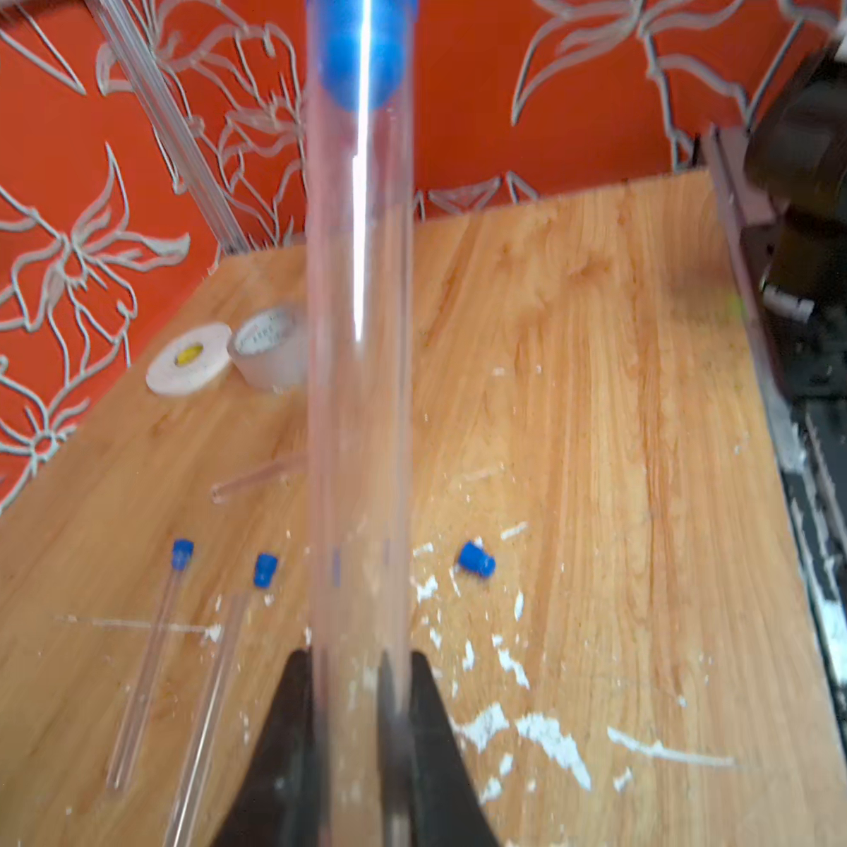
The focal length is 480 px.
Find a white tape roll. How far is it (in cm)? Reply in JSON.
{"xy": [270, 339], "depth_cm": 52.3}
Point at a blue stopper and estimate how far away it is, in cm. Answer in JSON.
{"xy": [472, 560], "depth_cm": 29.8}
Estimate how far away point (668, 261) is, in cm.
43.5
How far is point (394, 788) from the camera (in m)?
0.07
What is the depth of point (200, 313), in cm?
71.3
